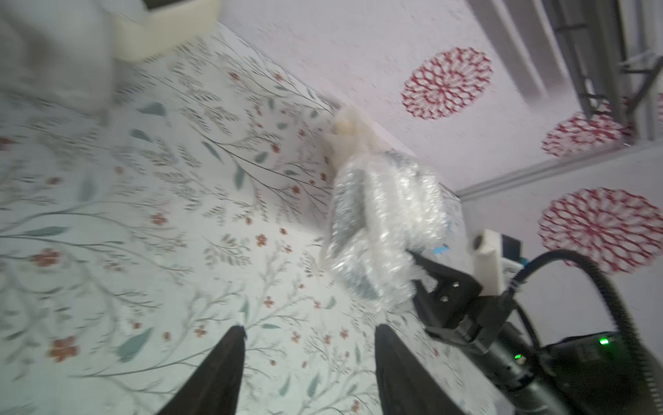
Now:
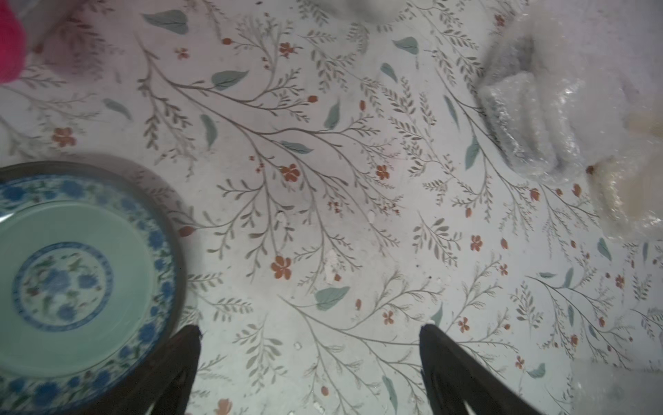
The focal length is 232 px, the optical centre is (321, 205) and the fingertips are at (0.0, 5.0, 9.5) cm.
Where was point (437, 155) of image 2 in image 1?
[209, 188]
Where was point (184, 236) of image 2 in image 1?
out of view
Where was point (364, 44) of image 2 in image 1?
[105, 117]
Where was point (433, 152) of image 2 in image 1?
[204, 188]
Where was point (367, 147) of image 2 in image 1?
[135, 204]
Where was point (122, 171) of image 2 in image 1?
out of view
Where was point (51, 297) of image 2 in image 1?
out of view
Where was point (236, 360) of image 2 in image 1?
out of view
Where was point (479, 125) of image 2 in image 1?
[240, 156]
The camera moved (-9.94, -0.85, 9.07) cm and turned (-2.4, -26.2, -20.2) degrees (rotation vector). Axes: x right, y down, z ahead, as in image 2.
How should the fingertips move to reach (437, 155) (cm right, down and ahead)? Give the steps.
In image 1: (209, 188)
Lens distortion: small
With the camera's turn undone = (209, 188) rotated by (2.4, 26.2, 20.2) degrees = (333, 164)
Parallax in x = 333 - 437 = -104 px
Pixels from centre = 333 - 321 = 12 px
Depth = (focal length * move right - pixels from centre * move ahead) / parallax = (232 * (-9.94) - 12 * 9.07) / (-104) = (-2306.08 - 108.84) / (-104) = -2414.92 / (-104) = 23.2 cm
Right of the camera: about 11.6 cm
Down from the camera: about -4.7 cm
From the fingertips = (right, down, depth) - fingertips = (11.6, -4.7, 23.2) - (0.0, 5.0, 9.5) = (11.6, -9.7, 13.7) cm
Between the fingers? no
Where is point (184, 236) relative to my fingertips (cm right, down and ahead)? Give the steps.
In image 1: out of view, so can't triangulate
Depth by eye: about 17.4 cm
Right of the camera = (x - centre x) * depth / focal length = (184 - 321) * 17.4 / 232 = -10.3 cm
Down from the camera = (y - centre y) * depth / focal length = (236 - 205) * 17.4 / 232 = 2.3 cm
From the fingertips = (right, down, depth) - fingertips = (-10.3, 2.3, 17.4) - (0.0, 5.0, 9.5) = (-10.3, -2.7, 7.9) cm
Between the fingers? no
